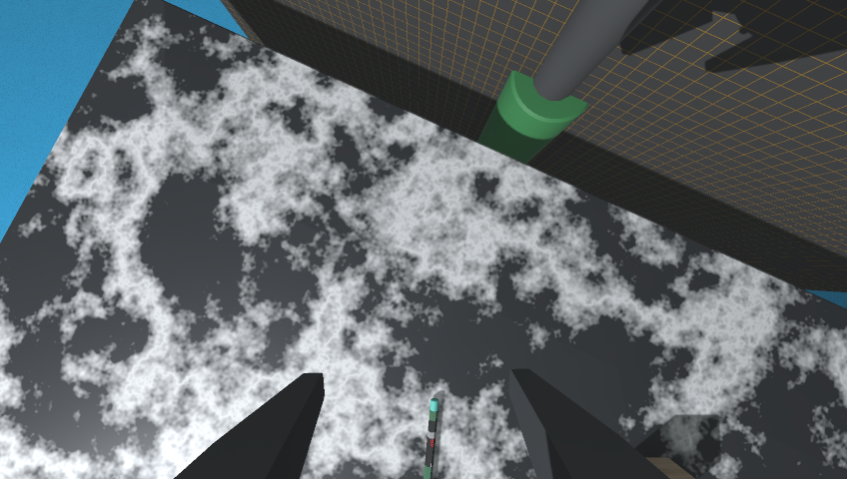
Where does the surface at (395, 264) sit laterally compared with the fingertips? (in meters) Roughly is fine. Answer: 0.02 left
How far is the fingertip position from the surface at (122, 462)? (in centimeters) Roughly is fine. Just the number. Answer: 42
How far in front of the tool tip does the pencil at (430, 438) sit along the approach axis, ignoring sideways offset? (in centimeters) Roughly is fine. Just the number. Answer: 20
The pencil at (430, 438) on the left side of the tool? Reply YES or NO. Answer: NO
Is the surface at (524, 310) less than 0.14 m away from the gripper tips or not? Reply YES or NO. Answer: NO
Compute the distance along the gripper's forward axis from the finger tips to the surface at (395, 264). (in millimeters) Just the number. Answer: 255
